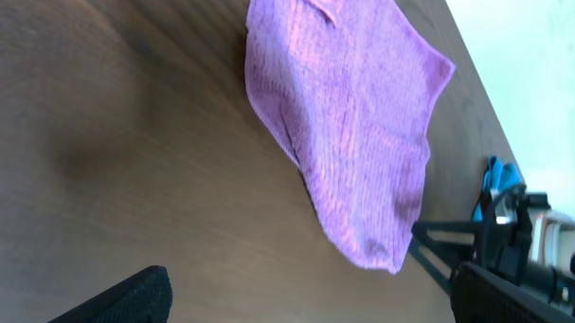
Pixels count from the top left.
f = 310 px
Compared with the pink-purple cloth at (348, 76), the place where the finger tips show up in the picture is lower.
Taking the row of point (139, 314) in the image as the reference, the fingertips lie above it.
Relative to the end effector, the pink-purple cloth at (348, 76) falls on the right.
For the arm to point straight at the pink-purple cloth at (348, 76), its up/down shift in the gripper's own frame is 1 inch up.
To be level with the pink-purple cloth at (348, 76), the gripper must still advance 8 inches.
